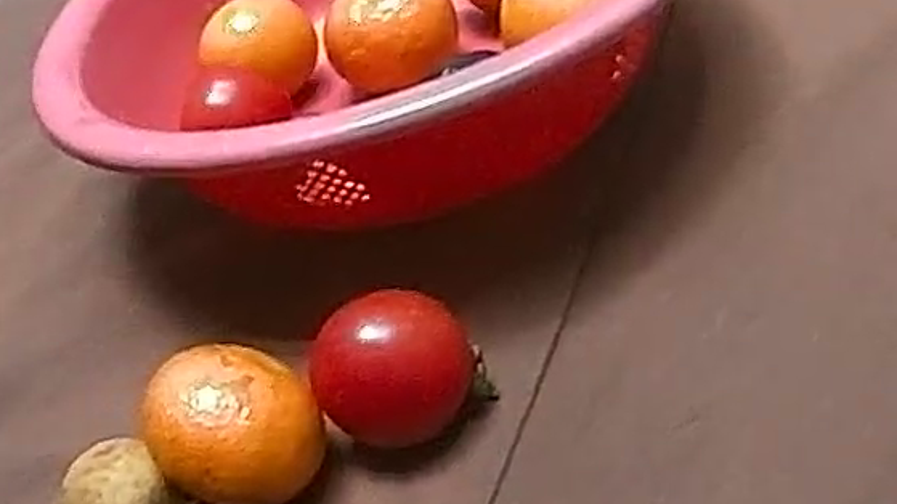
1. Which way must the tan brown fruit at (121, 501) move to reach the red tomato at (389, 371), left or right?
right
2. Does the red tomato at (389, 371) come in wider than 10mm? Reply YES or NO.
YES
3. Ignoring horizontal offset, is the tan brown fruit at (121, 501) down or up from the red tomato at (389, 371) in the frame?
down
